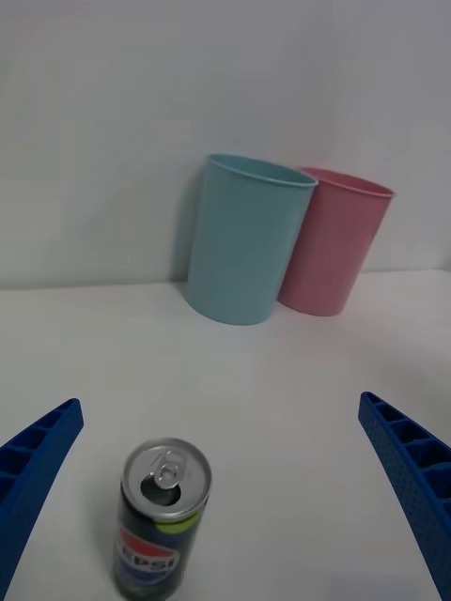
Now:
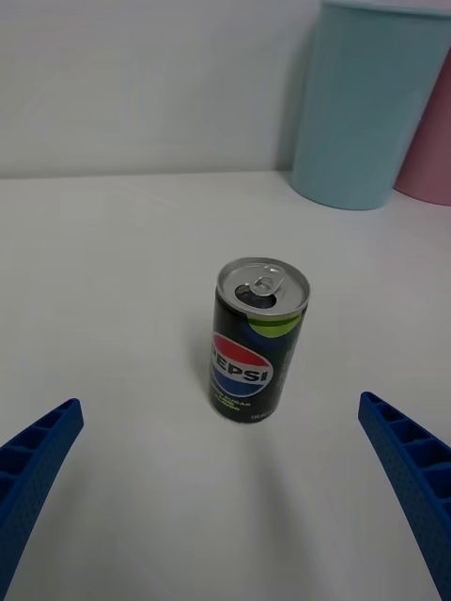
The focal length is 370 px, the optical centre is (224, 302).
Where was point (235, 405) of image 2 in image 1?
[142, 591]
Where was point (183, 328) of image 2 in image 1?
[82, 488]
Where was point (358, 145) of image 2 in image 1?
[244, 272]
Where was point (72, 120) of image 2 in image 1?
out of view
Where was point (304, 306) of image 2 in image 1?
[207, 497]
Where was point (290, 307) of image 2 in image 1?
[194, 500]
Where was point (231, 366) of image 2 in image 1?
[137, 558]
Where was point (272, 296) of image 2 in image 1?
[177, 487]
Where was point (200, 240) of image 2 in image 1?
[98, 370]
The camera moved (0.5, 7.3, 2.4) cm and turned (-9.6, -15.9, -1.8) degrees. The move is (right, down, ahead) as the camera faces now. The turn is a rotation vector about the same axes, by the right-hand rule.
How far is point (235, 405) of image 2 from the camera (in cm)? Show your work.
Same point in image 1: (142, 591)
Lens distortion: small
With the camera's turn undone = (142, 591) rotated by (9.6, 15.9, 1.8) degrees = (242, 496)
Shift in y = 496 - 405 = 91 px
Pixels from centre = 496 - 302 = 194 px
Depth = (focal length * move down - pixels from centre * move ahead) / shift = (370 * 7.3 - 194 * 2.4) / 91 = (2701 - 465.6) / 91 = 2235.4 / 91 = 24.6 cm
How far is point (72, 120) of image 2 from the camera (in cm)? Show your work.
Same point in image 1: out of view, so can't triangulate
Depth: about 50.1 cm
